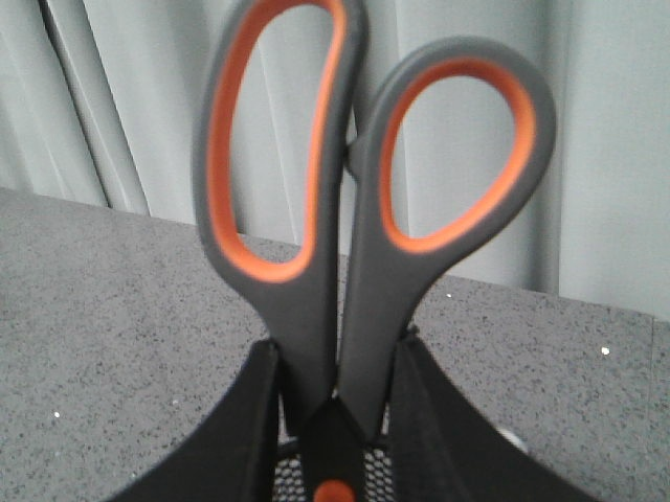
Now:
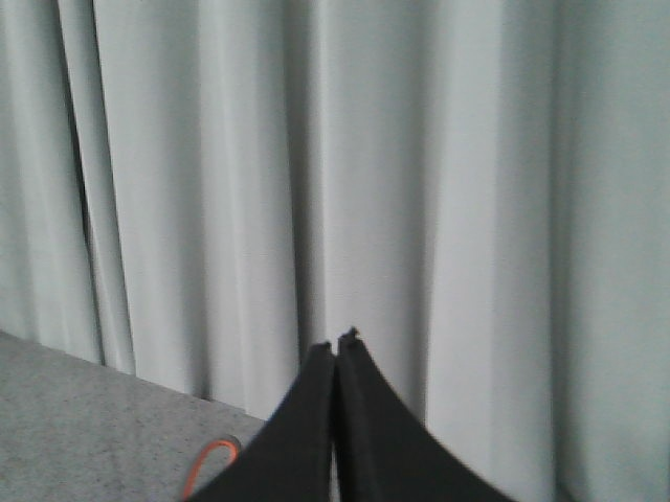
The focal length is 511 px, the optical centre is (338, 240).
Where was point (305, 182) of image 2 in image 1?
out of view
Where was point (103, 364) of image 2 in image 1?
[108, 207]
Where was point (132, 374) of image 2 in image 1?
[145, 214]
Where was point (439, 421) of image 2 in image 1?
[576, 221]
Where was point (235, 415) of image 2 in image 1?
[279, 247]
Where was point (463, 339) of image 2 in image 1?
[636, 77]
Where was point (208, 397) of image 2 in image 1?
[243, 232]
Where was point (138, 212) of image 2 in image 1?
out of view
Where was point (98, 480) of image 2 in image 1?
[109, 328]
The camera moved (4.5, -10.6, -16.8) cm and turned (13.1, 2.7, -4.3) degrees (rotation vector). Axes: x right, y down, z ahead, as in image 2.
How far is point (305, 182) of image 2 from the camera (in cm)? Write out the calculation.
Match in image 1: out of view, so can't triangulate
Depth by eye ≈ 56.6 cm
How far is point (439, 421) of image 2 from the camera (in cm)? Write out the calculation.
Match in image 1: (576, 221)
Lens distortion: small
Corrected for the turn = (576, 221) rotated by (-13.1, -2.7, 4.3) degrees = (548, 355)
Parallax in x = 548 - 439 = 109 px
Pixels from centre = 548 - 338 = 210 px
Depth = (focal length * move right - pixels from centre * move ahead) / parallax = (511 * 4.5 - 210 * (-16.8)) / 109 = (2299.5 - (-3528)) / 109 = 5827.5 / 109 = 53.5 cm
